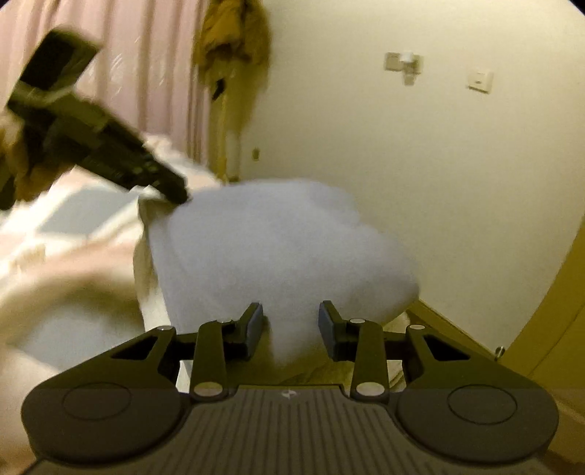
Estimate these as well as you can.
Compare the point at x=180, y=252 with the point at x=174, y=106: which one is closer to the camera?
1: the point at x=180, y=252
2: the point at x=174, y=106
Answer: 1
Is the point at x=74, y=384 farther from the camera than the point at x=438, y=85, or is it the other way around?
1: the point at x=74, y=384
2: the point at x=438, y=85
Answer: 2
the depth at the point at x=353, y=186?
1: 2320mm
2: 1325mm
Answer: 2
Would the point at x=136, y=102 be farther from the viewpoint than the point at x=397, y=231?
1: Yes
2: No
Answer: 1
